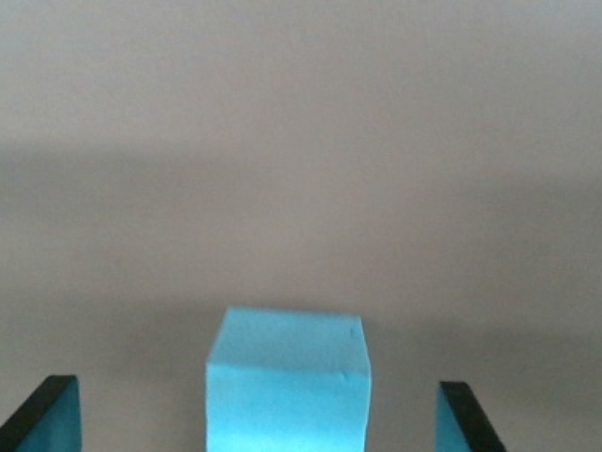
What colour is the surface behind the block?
Greyish beige
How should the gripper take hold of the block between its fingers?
Close gently on its two opposite sides
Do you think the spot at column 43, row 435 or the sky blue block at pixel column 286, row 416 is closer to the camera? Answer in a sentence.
Comparing the spot at column 43, row 435 with the sky blue block at pixel column 286, row 416, the nearer to the camera is the spot at column 43, row 435.
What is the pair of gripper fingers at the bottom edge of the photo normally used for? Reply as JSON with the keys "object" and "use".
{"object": "gripper fingers", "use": "grasping and holding objects"}
